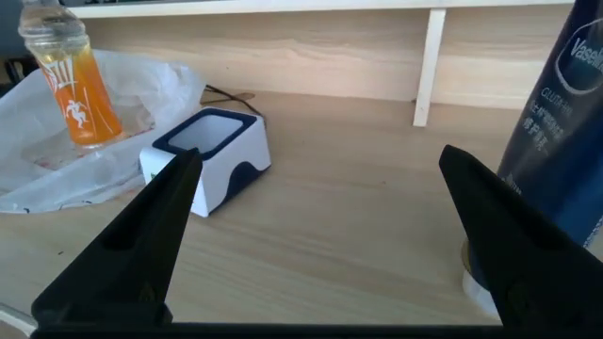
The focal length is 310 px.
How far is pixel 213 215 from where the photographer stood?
32.6 centimetres

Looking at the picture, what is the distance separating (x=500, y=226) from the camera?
0.088m

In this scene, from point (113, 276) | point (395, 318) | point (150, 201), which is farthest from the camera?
point (395, 318)

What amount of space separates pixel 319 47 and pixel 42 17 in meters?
0.400

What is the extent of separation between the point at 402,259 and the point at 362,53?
0.400m

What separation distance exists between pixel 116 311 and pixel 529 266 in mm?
96

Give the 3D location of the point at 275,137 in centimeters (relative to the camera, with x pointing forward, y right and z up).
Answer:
(47.2, -3.7, 5.0)

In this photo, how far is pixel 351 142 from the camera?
0.447 meters

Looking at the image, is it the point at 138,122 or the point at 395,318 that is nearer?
the point at 395,318

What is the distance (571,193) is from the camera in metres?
0.147

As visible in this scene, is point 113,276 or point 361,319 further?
point 361,319

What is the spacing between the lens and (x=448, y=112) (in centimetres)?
50.7

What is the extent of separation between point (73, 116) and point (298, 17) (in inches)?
15.36

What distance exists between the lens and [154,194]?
0.309 ft

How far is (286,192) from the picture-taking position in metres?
0.355

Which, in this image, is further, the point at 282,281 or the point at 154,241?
the point at 282,281

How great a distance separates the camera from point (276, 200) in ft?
1.128

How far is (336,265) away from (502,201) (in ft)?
0.624

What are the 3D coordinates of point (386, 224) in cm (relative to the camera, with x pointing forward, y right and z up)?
(30.3, 8.4, -5.2)

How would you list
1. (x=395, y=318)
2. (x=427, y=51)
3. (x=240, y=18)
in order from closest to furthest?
(x=395, y=318), (x=427, y=51), (x=240, y=18)

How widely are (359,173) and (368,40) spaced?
0.278 metres

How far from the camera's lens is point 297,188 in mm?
359

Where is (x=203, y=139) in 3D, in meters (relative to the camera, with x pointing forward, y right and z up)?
(0.339, -0.105, 0.034)
